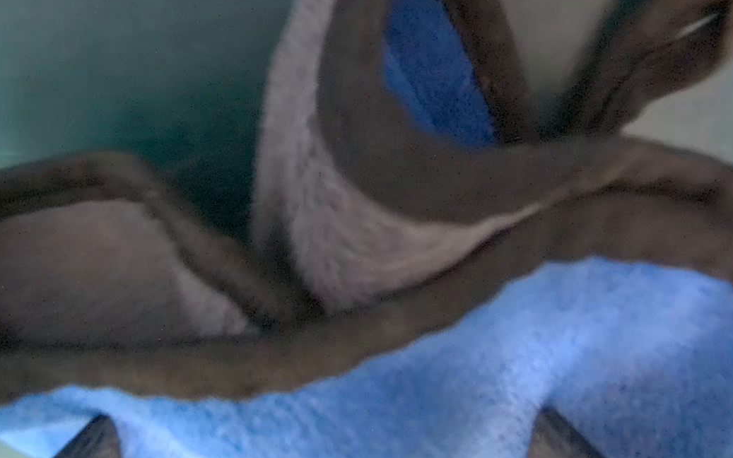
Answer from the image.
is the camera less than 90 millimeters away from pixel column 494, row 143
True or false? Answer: False
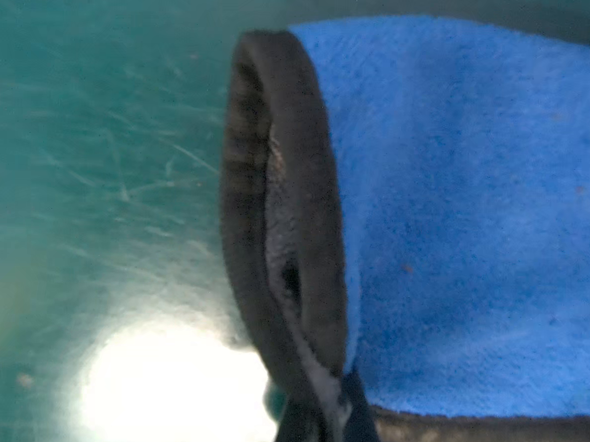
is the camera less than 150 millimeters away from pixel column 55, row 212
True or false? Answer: True
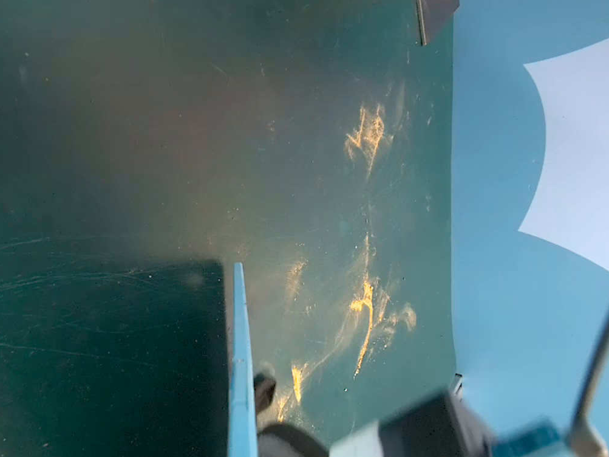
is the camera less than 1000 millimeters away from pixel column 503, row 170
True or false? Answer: True
